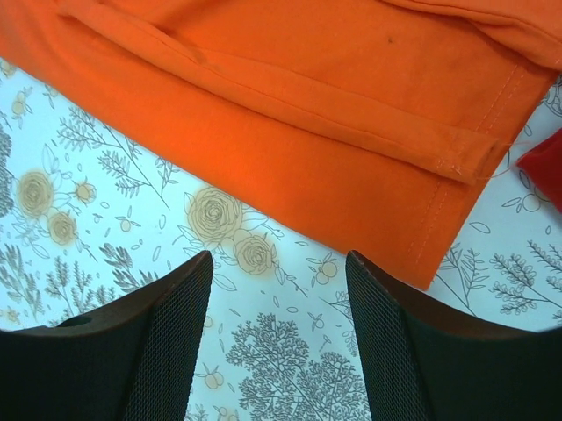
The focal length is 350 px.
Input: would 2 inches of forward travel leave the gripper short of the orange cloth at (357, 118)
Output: Yep.
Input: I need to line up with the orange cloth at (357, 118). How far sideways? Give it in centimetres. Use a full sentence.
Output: Lining my fingers up with the orange cloth at (357, 118) takes a sideways move of 4.8 centimetres to the right.
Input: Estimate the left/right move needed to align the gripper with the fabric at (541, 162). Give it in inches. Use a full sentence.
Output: I need to move sideways to line up with the fabric at (541, 162), and the move is 5.3 inches to the right.
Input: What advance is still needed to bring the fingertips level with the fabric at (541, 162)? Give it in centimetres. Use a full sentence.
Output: The forward distance from the fingertips along the gripper's axis to the fabric at (541, 162) is 5.2 centimetres.
